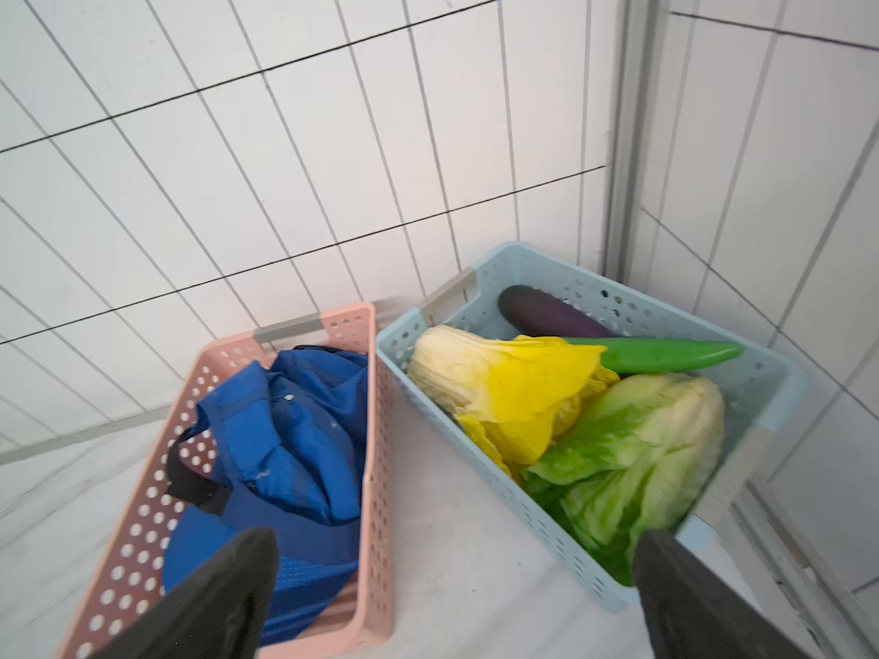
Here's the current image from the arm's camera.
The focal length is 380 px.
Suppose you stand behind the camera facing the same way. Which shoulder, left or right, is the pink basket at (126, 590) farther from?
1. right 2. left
1
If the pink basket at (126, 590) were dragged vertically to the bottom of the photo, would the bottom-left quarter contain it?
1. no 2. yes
2
